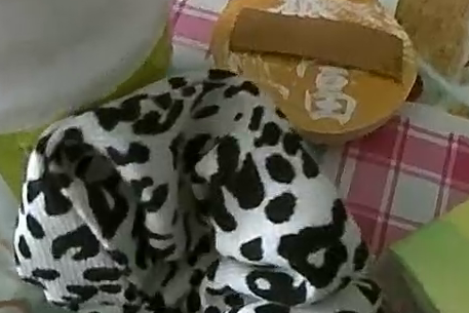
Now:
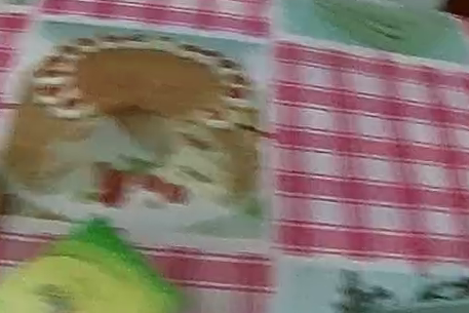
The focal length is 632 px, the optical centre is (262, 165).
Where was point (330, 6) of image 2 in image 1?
out of view
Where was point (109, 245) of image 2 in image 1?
out of view
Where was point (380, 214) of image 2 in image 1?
out of view
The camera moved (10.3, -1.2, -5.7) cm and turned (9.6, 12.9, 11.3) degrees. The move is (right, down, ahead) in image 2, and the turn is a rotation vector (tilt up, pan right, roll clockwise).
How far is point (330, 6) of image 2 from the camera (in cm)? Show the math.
Same point in image 1: out of view, so can't triangulate
Estimated depth ≈ 35.4 cm
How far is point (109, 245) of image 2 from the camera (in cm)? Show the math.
Same point in image 1: out of view, so can't triangulate
Estimated depth ≈ 21.2 cm
